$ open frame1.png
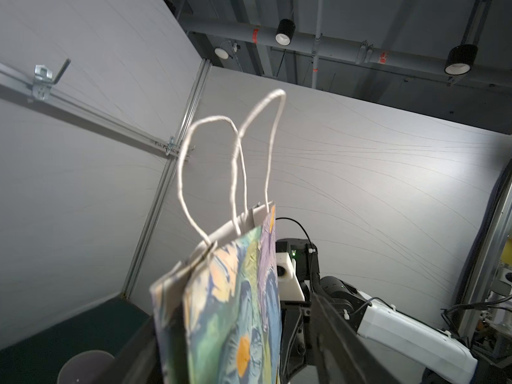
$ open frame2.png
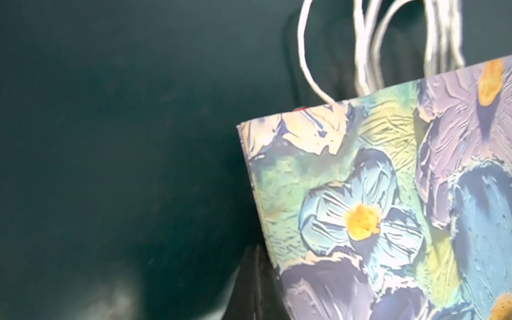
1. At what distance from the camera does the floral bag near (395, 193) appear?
4.1 inches
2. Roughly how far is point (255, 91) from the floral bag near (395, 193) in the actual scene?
3.7 inches
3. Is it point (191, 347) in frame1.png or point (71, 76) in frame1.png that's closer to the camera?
point (191, 347) in frame1.png
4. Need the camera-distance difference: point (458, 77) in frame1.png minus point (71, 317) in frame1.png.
55.9 inches
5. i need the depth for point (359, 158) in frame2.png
3.7 inches
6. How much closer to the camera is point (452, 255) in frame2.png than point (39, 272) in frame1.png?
15.9 inches
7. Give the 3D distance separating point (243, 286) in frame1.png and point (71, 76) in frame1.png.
23.8 inches
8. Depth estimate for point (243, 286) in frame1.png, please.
4.0 inches
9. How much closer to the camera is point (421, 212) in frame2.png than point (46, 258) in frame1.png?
16.4 inches
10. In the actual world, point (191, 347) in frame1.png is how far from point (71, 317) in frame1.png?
33.1 inches
